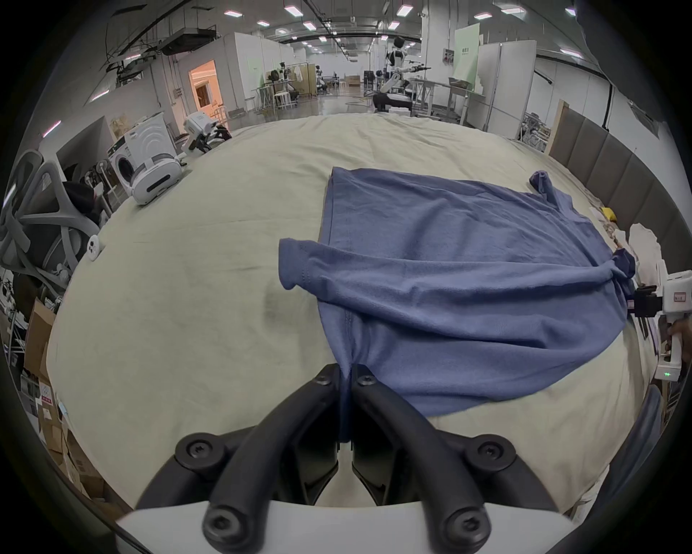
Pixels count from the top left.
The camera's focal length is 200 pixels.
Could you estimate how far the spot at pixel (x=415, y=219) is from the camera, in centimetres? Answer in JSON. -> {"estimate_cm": 22.0}
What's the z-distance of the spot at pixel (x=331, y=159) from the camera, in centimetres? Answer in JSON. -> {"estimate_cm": 34.6}
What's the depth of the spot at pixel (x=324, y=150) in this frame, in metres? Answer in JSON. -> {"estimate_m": 0.379}
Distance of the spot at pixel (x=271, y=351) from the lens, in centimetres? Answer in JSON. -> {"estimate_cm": 14.8}
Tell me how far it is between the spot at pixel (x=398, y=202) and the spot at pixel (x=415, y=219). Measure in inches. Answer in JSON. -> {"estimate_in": 1.6}
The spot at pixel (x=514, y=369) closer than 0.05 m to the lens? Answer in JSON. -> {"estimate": false}
